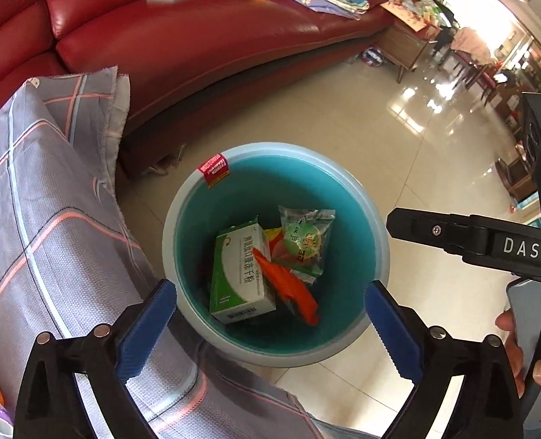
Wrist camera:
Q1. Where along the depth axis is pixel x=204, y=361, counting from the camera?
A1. 18.0 cm

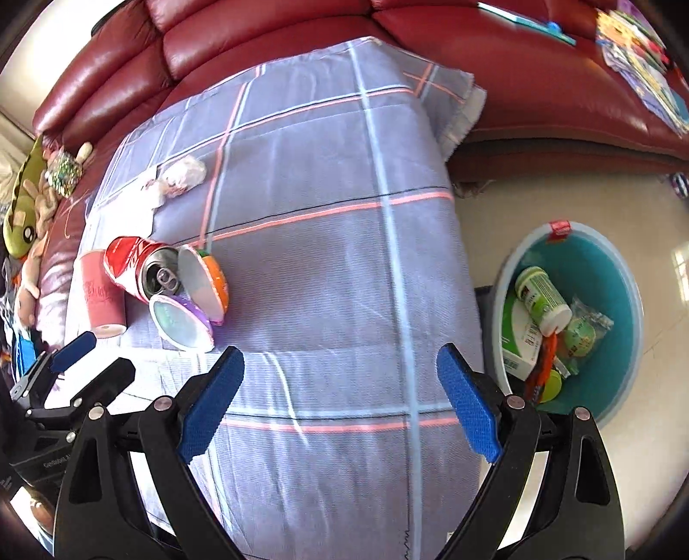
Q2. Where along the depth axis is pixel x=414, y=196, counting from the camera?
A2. 19.3 cm

